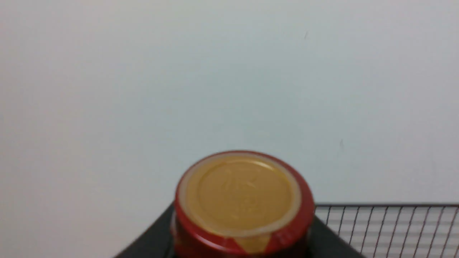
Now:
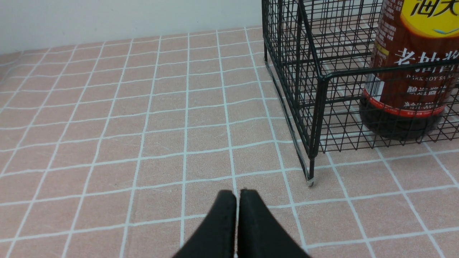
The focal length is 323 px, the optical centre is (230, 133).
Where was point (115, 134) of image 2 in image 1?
out of view
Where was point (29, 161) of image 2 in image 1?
out of view
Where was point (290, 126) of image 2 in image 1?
out of view
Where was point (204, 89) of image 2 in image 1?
out of view
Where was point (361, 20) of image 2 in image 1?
out of view
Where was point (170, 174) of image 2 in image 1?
out of view
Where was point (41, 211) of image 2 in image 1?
out of view
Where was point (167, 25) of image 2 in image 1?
out of view
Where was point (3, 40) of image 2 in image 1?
out of view
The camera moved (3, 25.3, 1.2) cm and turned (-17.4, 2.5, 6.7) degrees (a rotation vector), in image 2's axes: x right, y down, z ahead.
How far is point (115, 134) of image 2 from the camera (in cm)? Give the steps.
Match in image 1: out of view, so can't triangulate
Depth by eye ≈ 37.7 cm
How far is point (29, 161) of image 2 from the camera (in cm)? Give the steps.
Match in image 1: out of view, so can't triangulate
Depth by eye ≈ 35.2 cm
